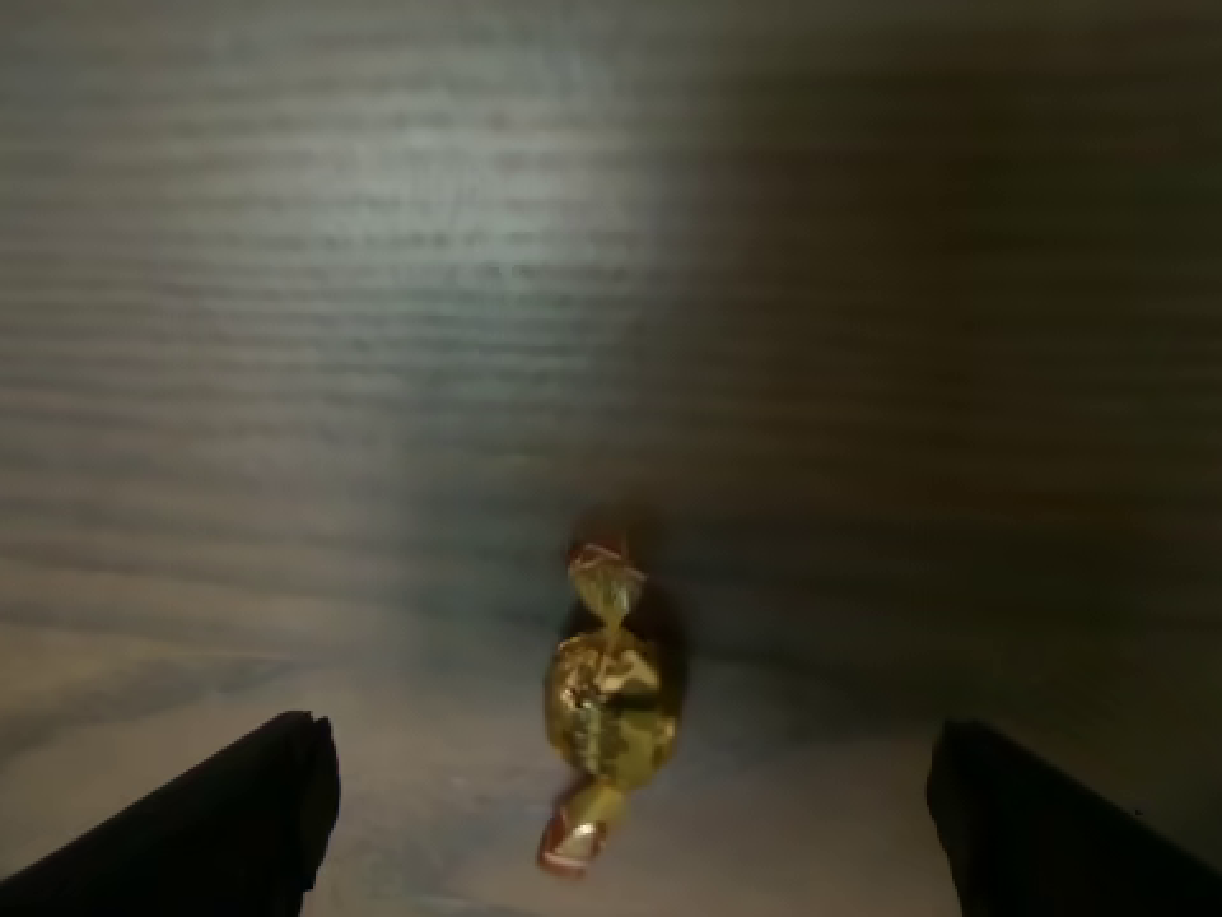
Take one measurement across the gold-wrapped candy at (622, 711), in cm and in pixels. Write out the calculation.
Physical size: about 2.0 cm
Opposite edges: (545, 709), (674, 713)
Size in pixels = sqrt((674 - 545)^2 + (713 - 709)^2) = 129 px
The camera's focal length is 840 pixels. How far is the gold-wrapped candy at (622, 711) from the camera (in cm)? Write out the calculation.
Depth = focal length * physical size / size in pixels = 840 * 2.0 / 129 = 13.0 cm
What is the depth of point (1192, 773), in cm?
13.5
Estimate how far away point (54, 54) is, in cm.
11.7
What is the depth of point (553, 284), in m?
0.12
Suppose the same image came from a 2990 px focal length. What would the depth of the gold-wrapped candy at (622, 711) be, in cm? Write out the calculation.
Depth = focal length * physical size / size in pixels = 2990 * 2.0 / 129 = 46.4 cm
